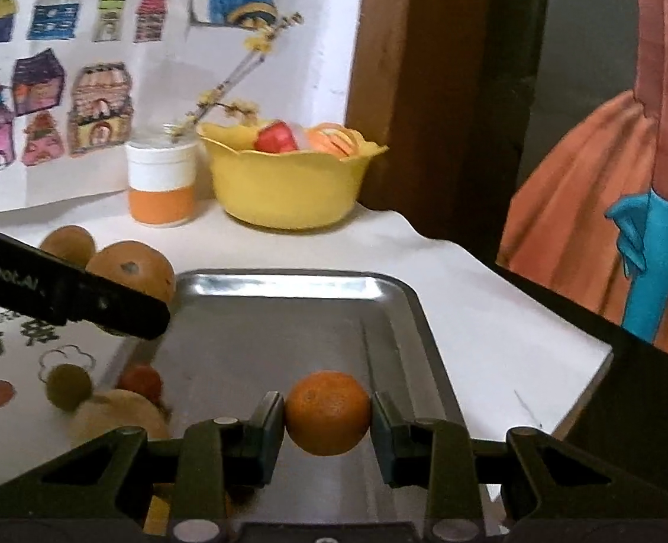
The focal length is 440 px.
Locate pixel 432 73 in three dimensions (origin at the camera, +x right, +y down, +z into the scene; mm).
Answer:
(140, -281, 572)

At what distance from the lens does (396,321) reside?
326mm

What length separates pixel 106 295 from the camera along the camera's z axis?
0.151 metres

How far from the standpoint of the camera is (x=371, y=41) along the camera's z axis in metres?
0.535

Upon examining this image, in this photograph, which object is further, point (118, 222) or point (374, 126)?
point (374, 126)

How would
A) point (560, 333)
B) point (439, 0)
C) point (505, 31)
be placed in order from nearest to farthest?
point (560, 333) → point (439, 0) → point (505, 31)

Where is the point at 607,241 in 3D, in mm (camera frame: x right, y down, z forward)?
(415, -52, 578)

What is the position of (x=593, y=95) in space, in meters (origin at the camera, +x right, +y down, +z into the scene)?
(0.383, -0.267, 0.536)

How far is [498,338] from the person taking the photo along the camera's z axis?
1.151ft

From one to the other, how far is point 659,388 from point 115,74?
2.883ft

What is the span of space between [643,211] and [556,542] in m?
0.650

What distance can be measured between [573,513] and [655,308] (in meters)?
0.661

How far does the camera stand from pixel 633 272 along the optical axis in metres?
0.556

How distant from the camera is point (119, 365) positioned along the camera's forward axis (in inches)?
9.57

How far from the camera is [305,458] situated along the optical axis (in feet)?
0.698

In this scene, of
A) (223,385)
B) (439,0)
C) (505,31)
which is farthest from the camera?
(505,31)

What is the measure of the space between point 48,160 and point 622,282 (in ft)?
2.557

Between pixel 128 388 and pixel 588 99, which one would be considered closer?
pixel 128 388

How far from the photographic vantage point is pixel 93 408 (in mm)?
166

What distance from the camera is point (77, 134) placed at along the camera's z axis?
1.339ft

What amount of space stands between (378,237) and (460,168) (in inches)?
11.54

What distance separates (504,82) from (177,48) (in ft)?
1.609

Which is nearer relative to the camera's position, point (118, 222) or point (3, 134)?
point (3, 134)
